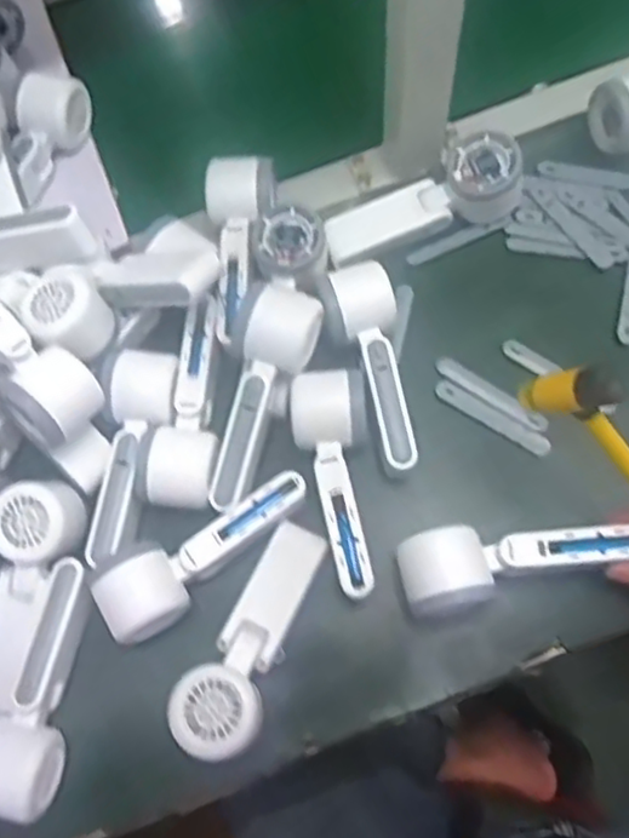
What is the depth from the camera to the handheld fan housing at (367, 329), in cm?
57.7
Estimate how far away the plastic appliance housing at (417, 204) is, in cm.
63.0
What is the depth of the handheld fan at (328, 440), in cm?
55.3
